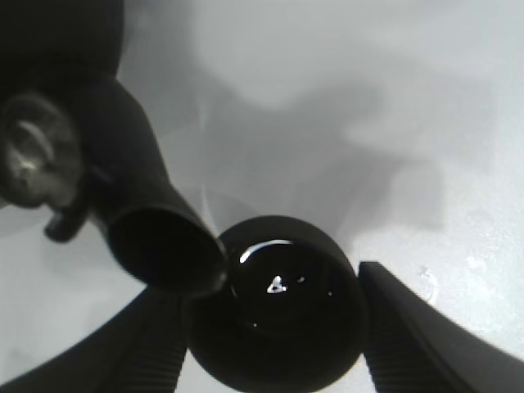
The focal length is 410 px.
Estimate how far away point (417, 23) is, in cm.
13.9
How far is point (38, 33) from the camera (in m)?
0.08
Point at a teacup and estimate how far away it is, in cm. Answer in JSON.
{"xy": [282, 348], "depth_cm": 12.7}
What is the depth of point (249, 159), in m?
0.15
